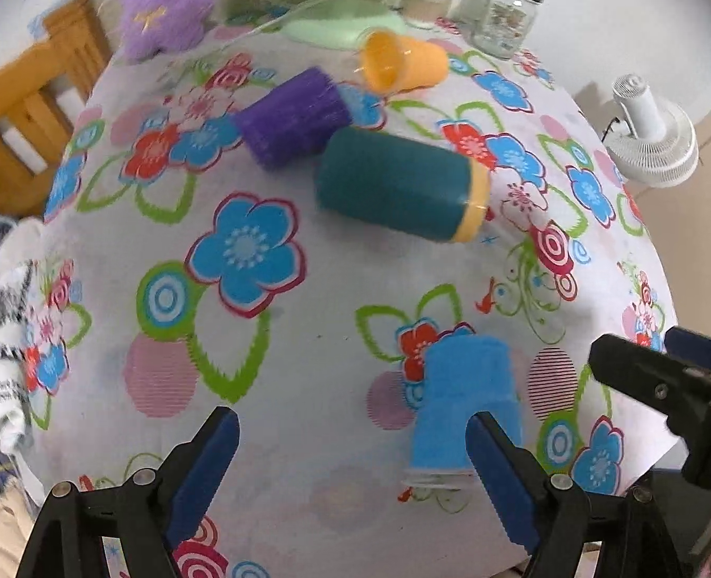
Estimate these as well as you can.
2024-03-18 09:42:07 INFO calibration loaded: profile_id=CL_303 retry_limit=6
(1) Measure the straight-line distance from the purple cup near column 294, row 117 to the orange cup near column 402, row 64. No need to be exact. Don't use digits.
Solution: One hundred thirty-two millimetres
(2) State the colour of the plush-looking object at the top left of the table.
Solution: purple
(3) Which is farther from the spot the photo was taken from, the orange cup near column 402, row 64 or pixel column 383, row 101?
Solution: Pixel column 383, row 101
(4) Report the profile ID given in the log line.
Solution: CL_303
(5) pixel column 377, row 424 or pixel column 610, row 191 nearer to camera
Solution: Pixel column 377, row 424
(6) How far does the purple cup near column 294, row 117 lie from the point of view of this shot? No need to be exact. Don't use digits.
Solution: One hundred ninety-nine millimetres
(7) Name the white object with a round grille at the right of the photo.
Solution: a fan
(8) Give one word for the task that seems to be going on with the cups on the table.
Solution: stacking
